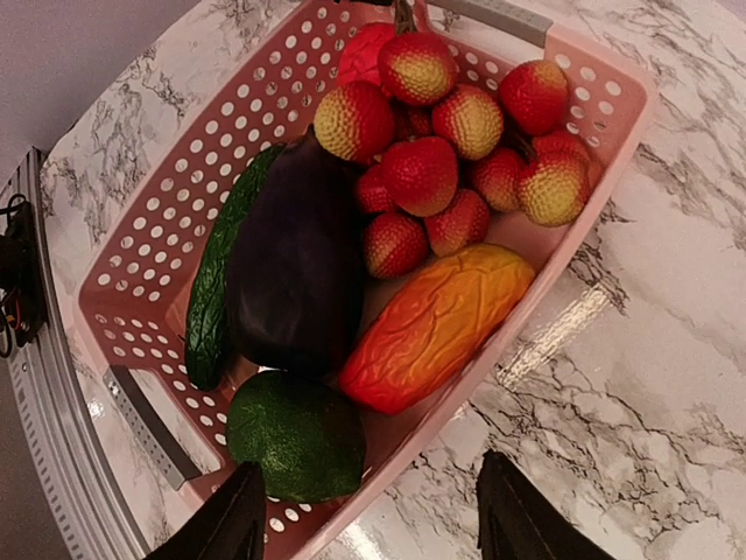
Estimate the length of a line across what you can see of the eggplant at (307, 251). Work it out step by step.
True size ~ 6.5 cm
Edges: (236, 241), (362, 259)
Size in pixels = sqrt((362 - 236)**2 + (259 - 241)**2) = 127 px
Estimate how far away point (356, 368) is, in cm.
19.5
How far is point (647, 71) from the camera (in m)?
0.222
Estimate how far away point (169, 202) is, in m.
0.230
